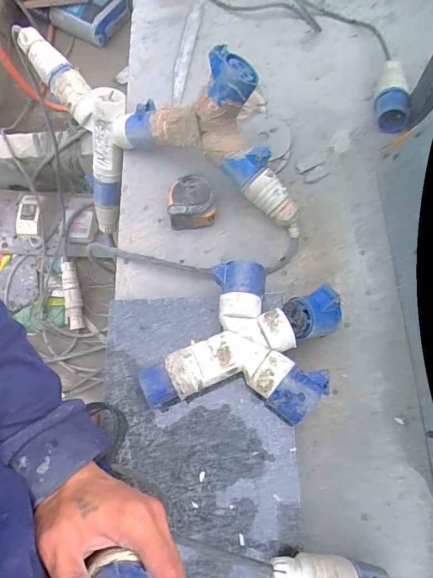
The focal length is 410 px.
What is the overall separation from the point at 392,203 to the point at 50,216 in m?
1.095

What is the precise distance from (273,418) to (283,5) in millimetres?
654

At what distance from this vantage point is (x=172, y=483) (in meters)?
0.438

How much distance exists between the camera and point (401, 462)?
18.29 inches

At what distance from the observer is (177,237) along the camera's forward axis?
0.577 meters

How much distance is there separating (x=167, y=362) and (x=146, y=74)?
1.674ft

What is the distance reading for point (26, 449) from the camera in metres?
0.300

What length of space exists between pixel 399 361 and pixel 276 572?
27.0 cm

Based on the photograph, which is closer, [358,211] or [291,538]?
[291,538]

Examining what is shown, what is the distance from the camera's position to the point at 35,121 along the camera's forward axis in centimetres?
159.4

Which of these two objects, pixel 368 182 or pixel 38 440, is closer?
pixel 38 440

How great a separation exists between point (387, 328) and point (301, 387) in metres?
0.167

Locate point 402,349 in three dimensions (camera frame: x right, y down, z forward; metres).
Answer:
(0.228, 0.075, 0.499)

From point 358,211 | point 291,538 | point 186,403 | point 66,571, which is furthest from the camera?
point 358,211

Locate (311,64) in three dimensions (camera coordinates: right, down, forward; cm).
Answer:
(15.3, -36.3, 65.9)

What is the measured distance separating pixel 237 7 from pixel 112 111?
12.09 inches

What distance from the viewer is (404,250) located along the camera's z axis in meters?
0.521

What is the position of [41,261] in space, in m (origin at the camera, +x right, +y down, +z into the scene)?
(-0.569, -0.089, 1.322)

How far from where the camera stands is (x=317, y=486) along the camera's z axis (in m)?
0.462

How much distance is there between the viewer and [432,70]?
0.527m

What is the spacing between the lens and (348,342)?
515 millimetres

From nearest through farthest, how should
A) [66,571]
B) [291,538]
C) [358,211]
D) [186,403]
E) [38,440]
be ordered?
[66,571]
[38,440]
[291,538]
[186,403]
[358,211]

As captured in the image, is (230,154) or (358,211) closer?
(230,154)
